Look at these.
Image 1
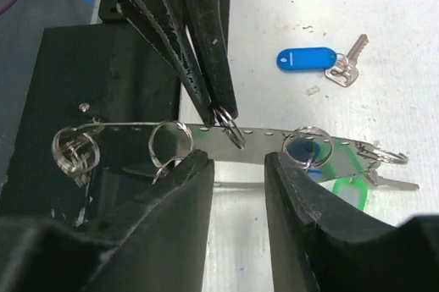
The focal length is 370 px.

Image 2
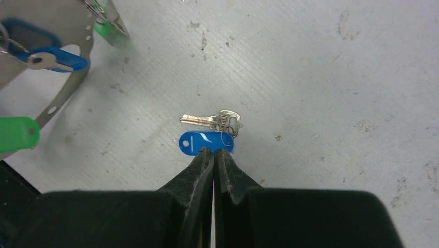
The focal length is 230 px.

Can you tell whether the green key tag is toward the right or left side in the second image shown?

Left

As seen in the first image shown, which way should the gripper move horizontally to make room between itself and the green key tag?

Left

